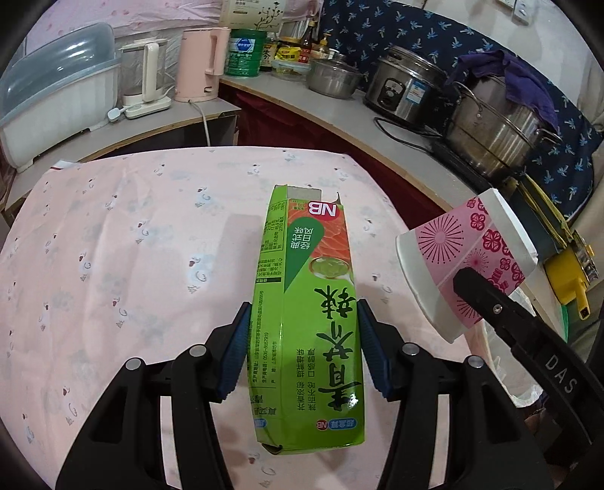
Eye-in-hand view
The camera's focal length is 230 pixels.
For this photo, is the cup @ [466, 264] or pixel [250, 138] closer to the camera?
the cup @ [466, 264]

How far back from the lens is the pink patterned tablecloth @ [125, 245]?
0.197 meters

From the camera, how far is pixel [115, 201]?
0.229 meters

distance camera pixel [174, 227]
0.230 meters

quick check: pixel [290, 361] or pixel [439, 191] closer to cam?
pixel [290, 361]

Pixel [157, 190] is how far from the camera?
0.258 meters

